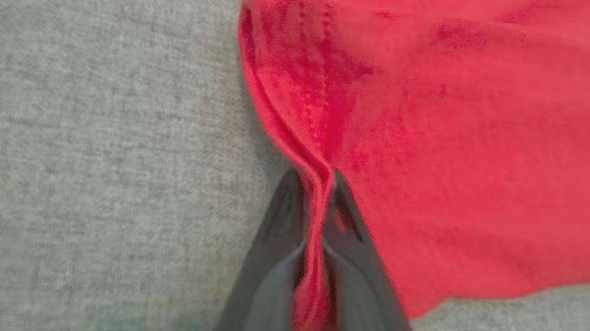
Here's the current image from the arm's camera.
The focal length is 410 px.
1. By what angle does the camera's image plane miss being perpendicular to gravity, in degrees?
22°
